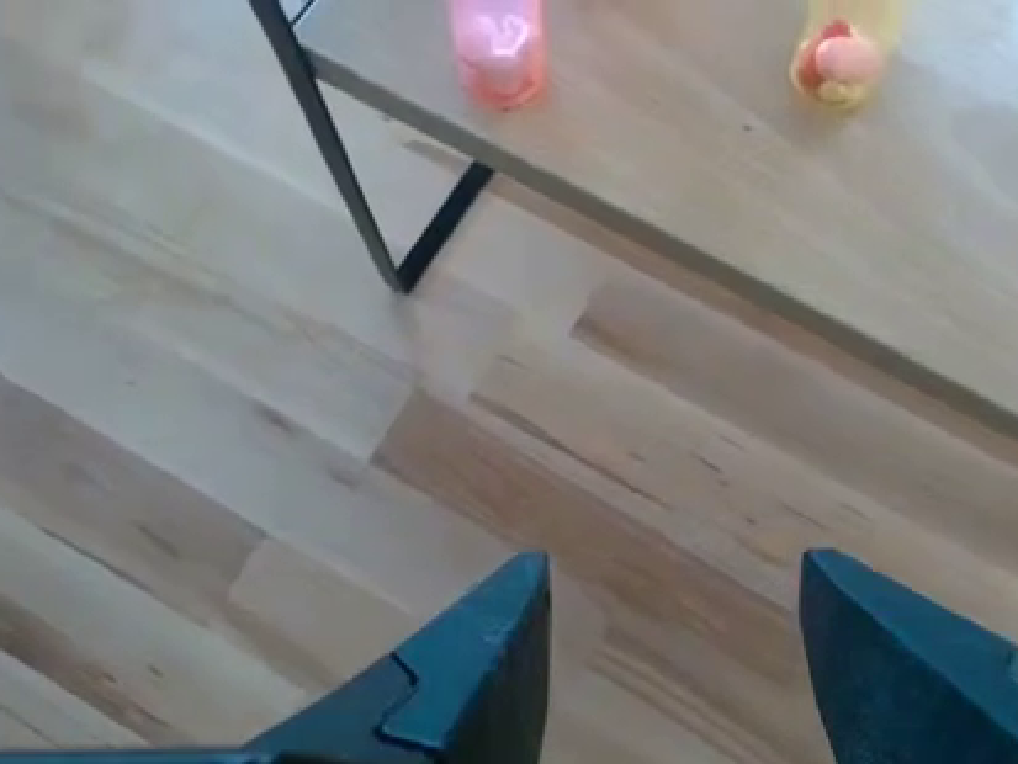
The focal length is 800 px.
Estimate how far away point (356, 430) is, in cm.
34.1
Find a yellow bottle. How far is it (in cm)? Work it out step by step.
Location: (856, 65)
Endpoints: (802, 37), (886, 59)
Size in the image = √((886 − 802)² + (59 − 37)²) = 87 px
Actual size ≈ 2.2 cm
Depth = focal length × actual size ÷ size in the image = 800 × 2.2 ÷ 87 = 20.2 cm
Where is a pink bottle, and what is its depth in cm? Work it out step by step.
Location: (501, 48)
Endpoints: (457, 55), (543, 55)
Size in the image = 543 − 457 = 86 px
Actual size ≈ 2.2 cm
Depth = focal length × actual size ÷ size in the image = 800 × 2.2 ÷ 86 = 20.5 cm
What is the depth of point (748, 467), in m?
0.34
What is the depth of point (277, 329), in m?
0.35
